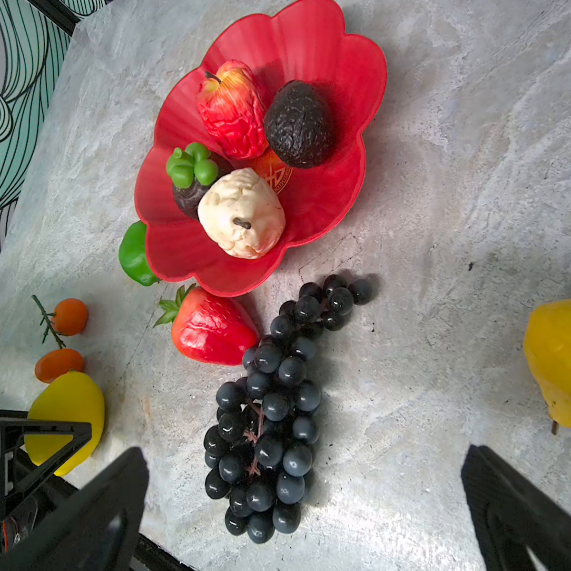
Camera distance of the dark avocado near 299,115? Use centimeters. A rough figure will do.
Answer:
~24 cm
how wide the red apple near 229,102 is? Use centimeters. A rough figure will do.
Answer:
~5 cm
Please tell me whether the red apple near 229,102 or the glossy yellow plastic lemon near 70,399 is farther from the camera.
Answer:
the glossy yellow plastic lemon
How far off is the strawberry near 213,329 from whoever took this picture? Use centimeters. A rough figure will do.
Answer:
~25 cm
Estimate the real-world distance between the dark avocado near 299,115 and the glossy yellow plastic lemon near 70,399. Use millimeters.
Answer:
~330 mm
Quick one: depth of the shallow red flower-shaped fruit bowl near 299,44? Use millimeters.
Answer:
~287 mm
